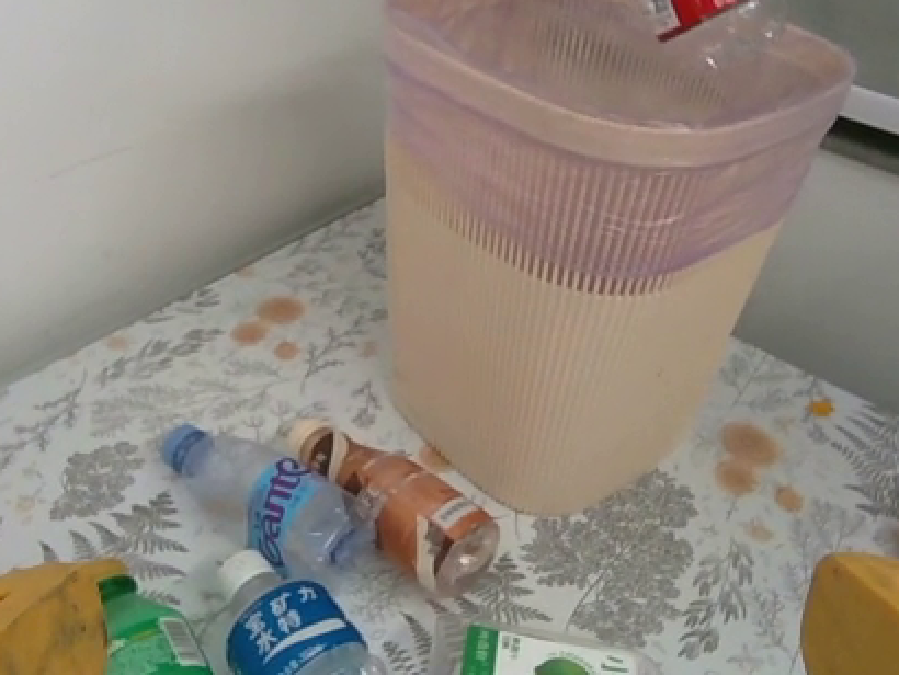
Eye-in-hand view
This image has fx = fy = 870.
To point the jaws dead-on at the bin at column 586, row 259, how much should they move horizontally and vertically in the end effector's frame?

7.5cm right, 11.6cm down

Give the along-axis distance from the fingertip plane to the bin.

35.3cm

